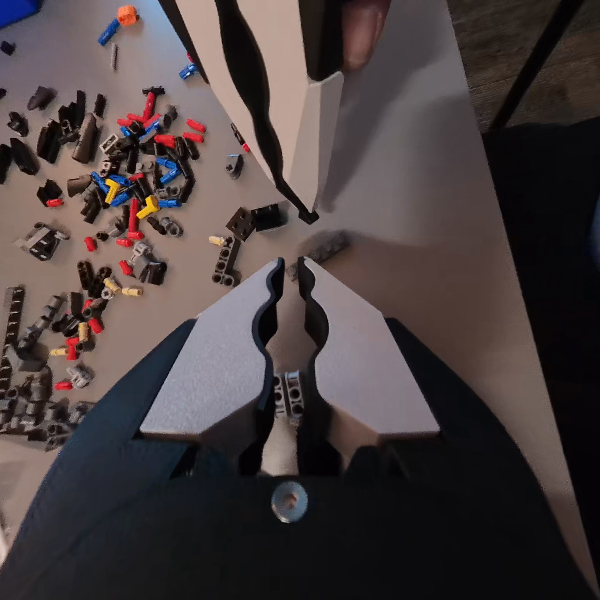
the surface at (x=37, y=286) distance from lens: 221mm.
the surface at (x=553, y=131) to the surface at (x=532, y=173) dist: 47mm.
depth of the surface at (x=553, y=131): 211mm.
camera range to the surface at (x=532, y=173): 195mm.
